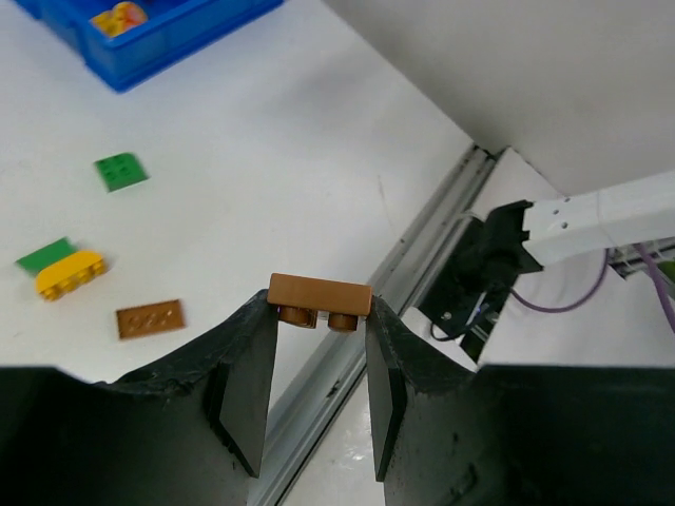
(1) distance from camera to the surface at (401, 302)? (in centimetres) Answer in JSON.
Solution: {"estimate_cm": 57.4}
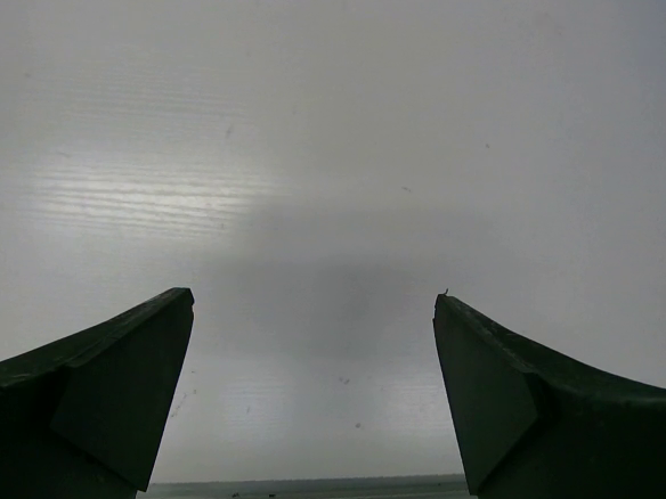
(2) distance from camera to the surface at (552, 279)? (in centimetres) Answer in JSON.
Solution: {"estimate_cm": 38.1}
